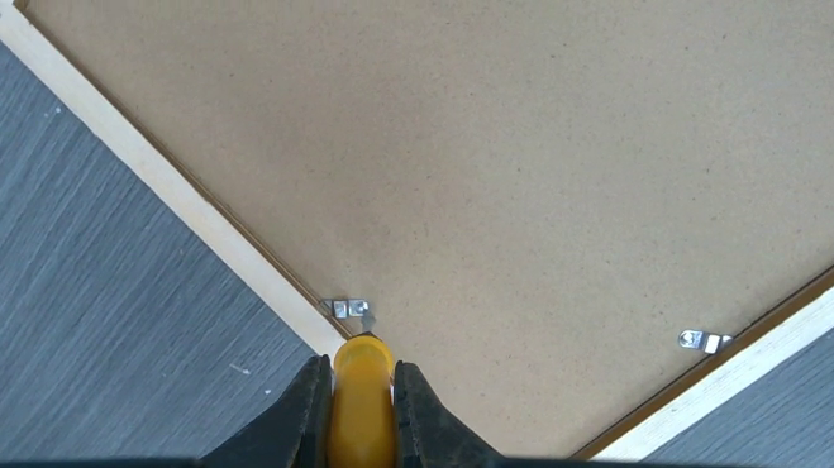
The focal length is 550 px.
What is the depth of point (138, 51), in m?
0.223
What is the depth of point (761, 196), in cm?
21.4
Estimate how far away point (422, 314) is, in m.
0.241
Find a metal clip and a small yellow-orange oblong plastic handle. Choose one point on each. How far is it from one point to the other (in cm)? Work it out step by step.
Metal clip: pixel (695, 340), depth ~ 23.1 cm
Small yellow-orange oblong plastic handle: pixel (360, 448), depth ~ 11.1 cm
Gap in the image plane ~ 14.1 cm
Depth gap = 23.1 - 11.1 = 12.0 cm
Total distance = sqrt(gap in the image plane**2 + depth gap**2) = sqrt(14.1**2 + 12.0**2) = 18.5 cm
